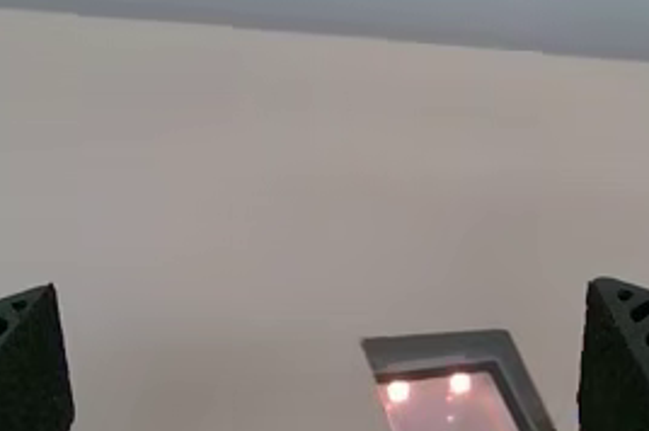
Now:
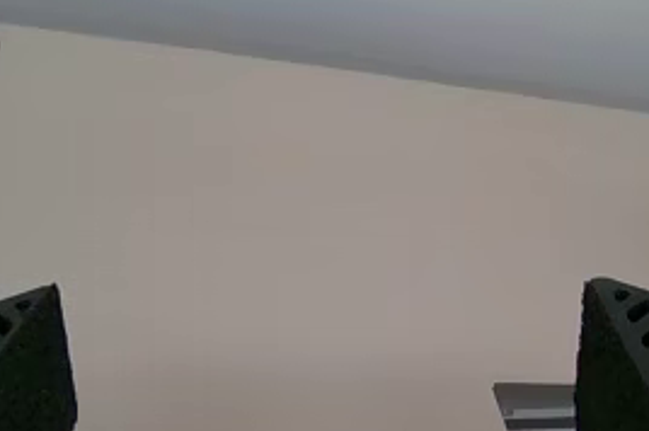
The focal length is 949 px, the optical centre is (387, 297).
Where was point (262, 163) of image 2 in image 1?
[115, 128]
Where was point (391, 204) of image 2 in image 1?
[254, 162]
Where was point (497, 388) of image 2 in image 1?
[367, 343]
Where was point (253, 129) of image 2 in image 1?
[104, 93]
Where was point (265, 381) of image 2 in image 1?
[119, 354]
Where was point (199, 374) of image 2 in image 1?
hidden
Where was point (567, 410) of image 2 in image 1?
[442, 359]
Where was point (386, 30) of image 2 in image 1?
out of view
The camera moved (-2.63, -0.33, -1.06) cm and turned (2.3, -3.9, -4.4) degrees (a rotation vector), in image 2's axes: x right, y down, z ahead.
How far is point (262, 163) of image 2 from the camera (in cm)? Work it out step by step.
Match in image 1: (115, 128)
Lens distortion: small
Without the rotation = (115, 128) rotated by (-2.3, 3.9, 4.4) degrees = (197, 152)
Shift in x = 197 - 262 = -65 px
Pixels from centre = 197 - 387 = -190 px
Depth = (focal length · move right - pixels from centre · move ahead) / shift = (949 · (-2.63) - (-190) · (-1.06)) / (-65) = (-2495.87 - 201.4) / (-65) = -2697.27 / (-65) = 41.5 cm
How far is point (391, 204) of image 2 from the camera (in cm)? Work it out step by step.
Match in image 1: (254, 162)
Lens distortion: small
Without the rotation = (254, 162) rotated by (-2.3, 3.9, 4.4) degrees = (329, 194)
Shift in x = 329 - 391 = -62 px
Pixels from centre = 329 - 387 = -58 px
Depth = (focal length · move right - pixels from centre · move ahead) / shift = (949 · (-2.63) - (-58) · (-1.06)) / (-62) = (-2495.87 - 61.48) / (-62) = -2557.35 / (-62) = 41.2 cm
